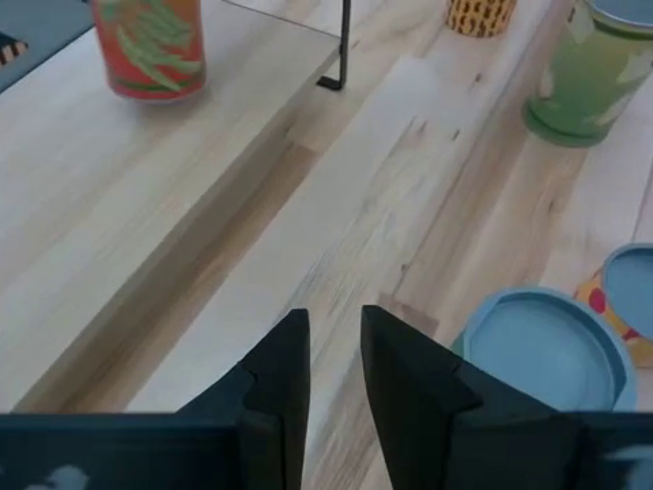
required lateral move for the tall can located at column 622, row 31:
right
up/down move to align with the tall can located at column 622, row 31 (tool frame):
9.0 cm up
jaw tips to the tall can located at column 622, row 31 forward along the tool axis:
20.2 cm
